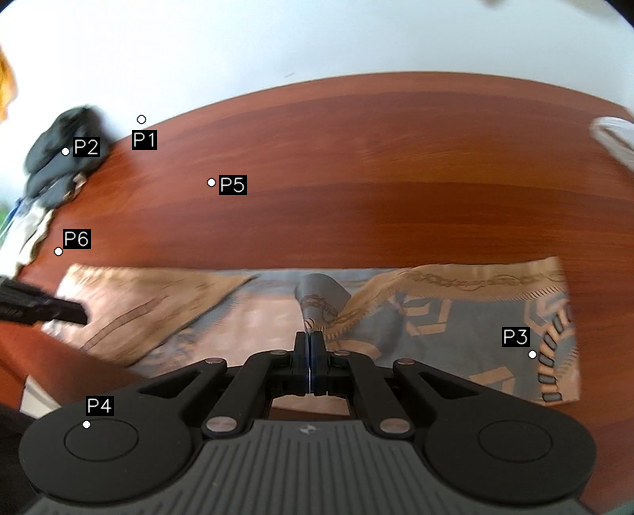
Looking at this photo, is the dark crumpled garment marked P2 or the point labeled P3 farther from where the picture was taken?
The dark crumpled garment marked P2.
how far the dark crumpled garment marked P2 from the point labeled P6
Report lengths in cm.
Roughly 32.8 cm.
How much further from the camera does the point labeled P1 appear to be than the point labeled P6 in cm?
Roughly 18.2 cm.
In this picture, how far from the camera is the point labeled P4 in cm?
Roughly 4.5 cm.
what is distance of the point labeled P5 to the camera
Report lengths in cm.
Roughly 43.0 cm.
